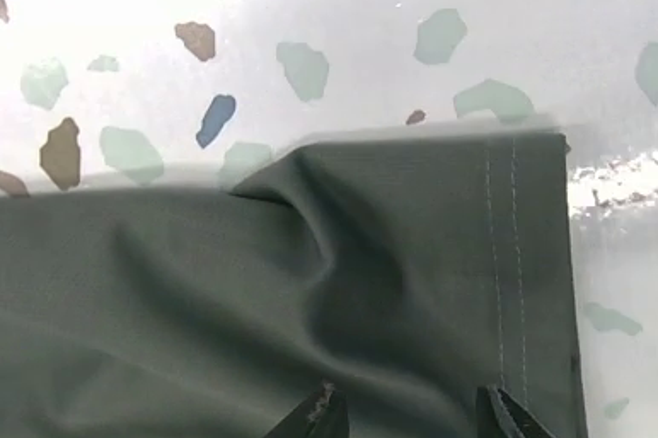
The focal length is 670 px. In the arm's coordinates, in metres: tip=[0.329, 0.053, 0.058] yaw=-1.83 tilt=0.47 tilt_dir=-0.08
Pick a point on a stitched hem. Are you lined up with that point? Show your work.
Stitched hem: pixel (512, 258)
Going straight down, the gripper lands at: (427, 316)
Error right in the image ≈ 0.023 m
Error up in the image ≈ 0.018 m
Image right, in the arm's axes = (cos(yaw), sin(yaw)) = (cos(-1.83), sin(-1.83)) = (-0.256, -0.967)
Image up, in the arm's axes = (-sin(yaw), cos(yaw)) = (0.967, -0.256)
Move = error right × image right + error up × image up = 0.023 × (-0.256, -0.967) + 0.018 × (0.967, -0.256) = (0.012, -0.027) m
Goal = tip + move = (0.329, 0.053) + (0.012, -0.027) = (0.341, 0.026) m
Distance to move = √(0.012² + (-0.027)²) = 0.030 m
Lined up (within 0.02 m)? 0.030 ≥ 0.02, so no
